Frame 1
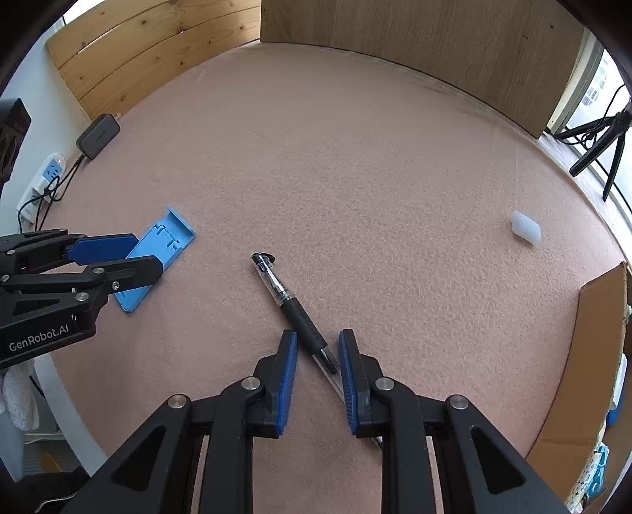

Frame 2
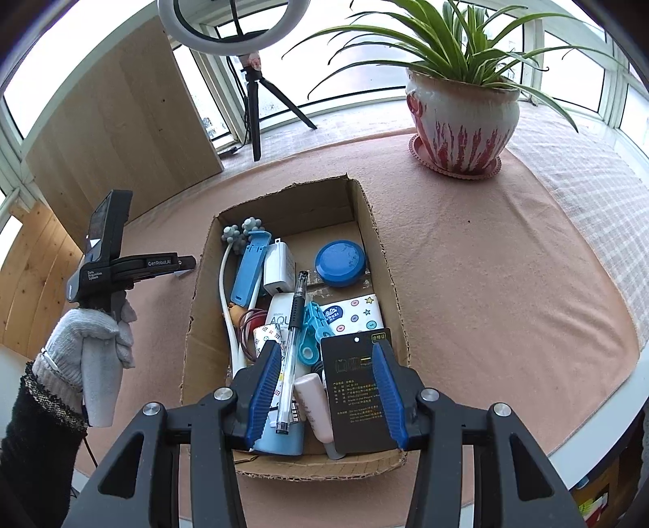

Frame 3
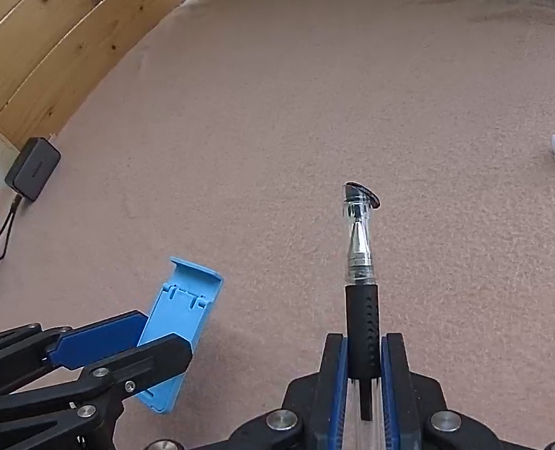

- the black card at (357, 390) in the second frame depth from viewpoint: 162 mm
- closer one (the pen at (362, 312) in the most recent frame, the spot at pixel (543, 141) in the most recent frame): the pen at (362, 312) in the most recent frame
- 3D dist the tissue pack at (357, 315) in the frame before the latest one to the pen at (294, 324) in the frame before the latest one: 51 mm
